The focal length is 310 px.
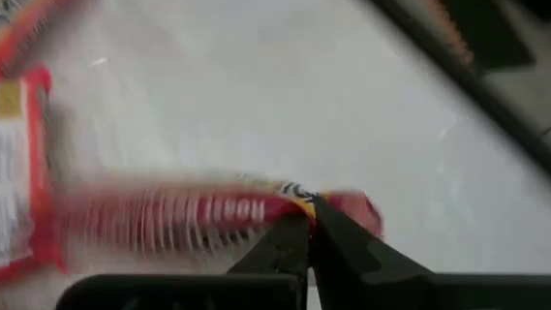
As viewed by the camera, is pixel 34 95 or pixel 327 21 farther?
pixel 327 21

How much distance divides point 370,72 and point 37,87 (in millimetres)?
277

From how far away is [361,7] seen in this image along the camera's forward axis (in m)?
0.351

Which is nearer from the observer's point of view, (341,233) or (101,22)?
(341,233)

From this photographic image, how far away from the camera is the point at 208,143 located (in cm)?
24.7

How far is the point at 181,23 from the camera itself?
29.3 centimetres

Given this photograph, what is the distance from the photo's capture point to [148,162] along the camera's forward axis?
0.231 m

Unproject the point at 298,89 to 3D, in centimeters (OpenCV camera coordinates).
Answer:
(2.1, -5.9, 28.5)

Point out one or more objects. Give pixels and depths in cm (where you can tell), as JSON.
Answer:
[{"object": "pale table", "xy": [283, 86], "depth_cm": 28.4}, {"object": "red noodle packet", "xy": [186, 220]}]

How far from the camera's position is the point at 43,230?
175mm

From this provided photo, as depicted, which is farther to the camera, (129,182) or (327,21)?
(327,21)

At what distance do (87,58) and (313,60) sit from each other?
19.8 cm

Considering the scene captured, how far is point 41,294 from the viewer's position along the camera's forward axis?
18.5 cm

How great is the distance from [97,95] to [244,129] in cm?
11.9

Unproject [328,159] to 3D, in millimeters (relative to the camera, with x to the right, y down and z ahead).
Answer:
(44, 4, 261)

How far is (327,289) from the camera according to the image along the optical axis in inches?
3.10

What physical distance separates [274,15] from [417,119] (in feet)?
0.575

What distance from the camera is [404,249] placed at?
0.785 feet
